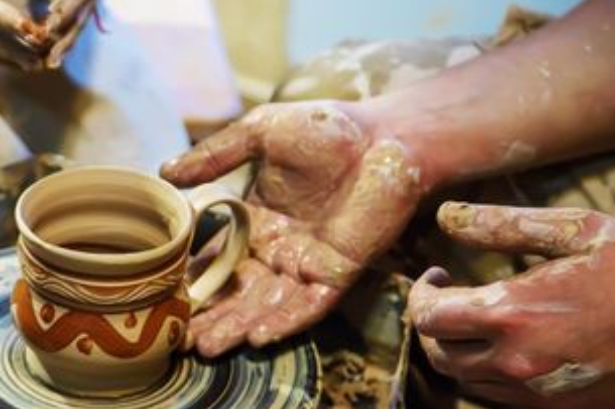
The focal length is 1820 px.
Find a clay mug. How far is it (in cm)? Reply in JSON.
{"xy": [113, 275], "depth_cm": 100.7}
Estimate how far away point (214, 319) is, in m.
1.109
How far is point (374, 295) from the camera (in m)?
1.142
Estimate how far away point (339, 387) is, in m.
1.110
